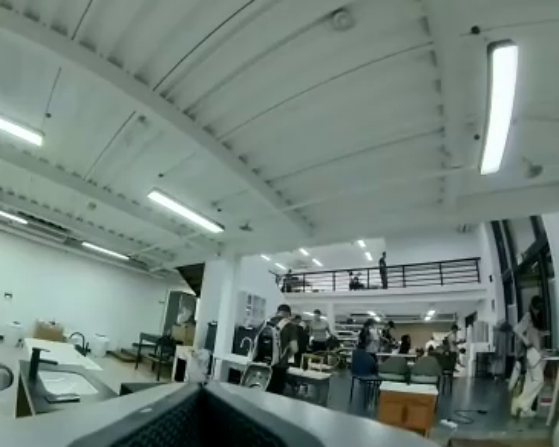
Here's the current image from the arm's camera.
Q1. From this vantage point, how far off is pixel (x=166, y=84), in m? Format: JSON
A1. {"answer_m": 1.589}

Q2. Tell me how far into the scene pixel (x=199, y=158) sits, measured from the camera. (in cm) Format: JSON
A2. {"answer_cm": 236.3}

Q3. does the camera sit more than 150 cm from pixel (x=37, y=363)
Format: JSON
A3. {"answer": false}

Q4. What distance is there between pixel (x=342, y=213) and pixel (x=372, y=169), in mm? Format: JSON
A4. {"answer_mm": 980}

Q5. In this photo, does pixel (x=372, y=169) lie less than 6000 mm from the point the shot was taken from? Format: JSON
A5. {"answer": true}

